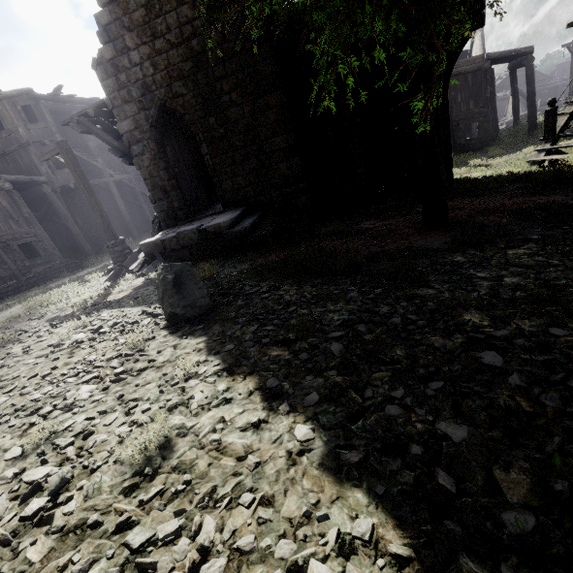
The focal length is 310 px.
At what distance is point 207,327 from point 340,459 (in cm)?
302

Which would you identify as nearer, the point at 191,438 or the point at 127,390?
the point at 191,438

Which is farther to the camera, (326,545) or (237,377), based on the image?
(237,377)

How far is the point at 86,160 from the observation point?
21.8 metres

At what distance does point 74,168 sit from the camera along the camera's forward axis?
413 inches

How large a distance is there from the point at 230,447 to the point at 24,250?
890 inches

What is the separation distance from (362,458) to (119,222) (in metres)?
29.1

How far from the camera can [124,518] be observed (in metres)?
1.95

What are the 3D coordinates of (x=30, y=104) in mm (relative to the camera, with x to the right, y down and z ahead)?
(-15851, -11235, 18881)

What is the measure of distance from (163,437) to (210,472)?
2.17 ft

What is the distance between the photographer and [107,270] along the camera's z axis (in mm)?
11587

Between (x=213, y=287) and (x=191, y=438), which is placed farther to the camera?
(x=213, y=287)

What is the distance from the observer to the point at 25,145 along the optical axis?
18296 mm

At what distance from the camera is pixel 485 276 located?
4195 mm

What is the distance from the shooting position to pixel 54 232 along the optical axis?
2341 cm

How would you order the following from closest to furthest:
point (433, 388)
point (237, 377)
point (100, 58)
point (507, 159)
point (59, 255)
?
point (433, 388), point (237, 377), point (100, 58), point (507, 159), point (59, 255)

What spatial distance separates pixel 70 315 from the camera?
719cm

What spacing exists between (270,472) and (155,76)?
12250 millimetres

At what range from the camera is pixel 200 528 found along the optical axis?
1823 mm

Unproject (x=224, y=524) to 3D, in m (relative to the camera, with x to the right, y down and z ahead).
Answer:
(-0.38, 1.43, 1.84)

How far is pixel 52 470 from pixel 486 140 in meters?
26.5

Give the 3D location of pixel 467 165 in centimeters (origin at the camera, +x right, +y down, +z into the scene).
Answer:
(991, -663, 1735)

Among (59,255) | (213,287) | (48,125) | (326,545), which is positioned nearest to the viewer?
(326,545)
